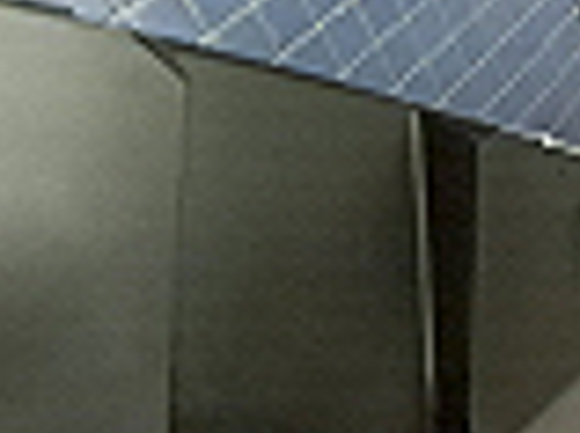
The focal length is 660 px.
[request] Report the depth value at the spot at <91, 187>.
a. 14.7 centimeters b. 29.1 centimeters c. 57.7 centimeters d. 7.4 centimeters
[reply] b
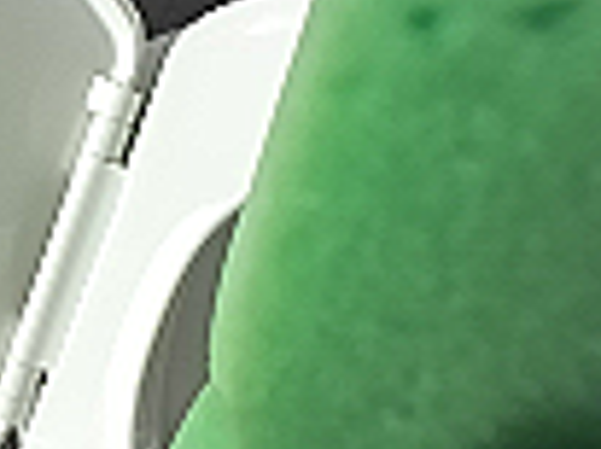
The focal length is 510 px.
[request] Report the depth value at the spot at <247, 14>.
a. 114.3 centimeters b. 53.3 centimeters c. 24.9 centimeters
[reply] c
